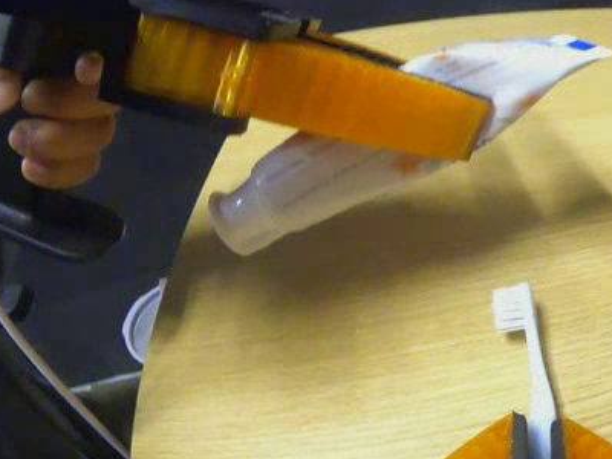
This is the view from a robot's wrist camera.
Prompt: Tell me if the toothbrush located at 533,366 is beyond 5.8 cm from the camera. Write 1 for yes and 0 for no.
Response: 1

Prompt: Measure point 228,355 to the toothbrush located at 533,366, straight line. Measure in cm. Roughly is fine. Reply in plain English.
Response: Roughly 12 cm in a straight line.

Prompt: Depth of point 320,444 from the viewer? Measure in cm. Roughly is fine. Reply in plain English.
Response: About 15 cm from the camera.

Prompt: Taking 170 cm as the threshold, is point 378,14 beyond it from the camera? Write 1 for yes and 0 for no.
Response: 0

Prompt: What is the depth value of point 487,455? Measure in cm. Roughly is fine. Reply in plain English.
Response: Maybe 11 cm.

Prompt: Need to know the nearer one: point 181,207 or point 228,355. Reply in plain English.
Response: It's point 228,355.

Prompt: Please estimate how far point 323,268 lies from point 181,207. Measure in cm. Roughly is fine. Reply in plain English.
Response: The distance is about 73 cm.

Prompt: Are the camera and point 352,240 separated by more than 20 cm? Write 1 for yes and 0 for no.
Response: 1

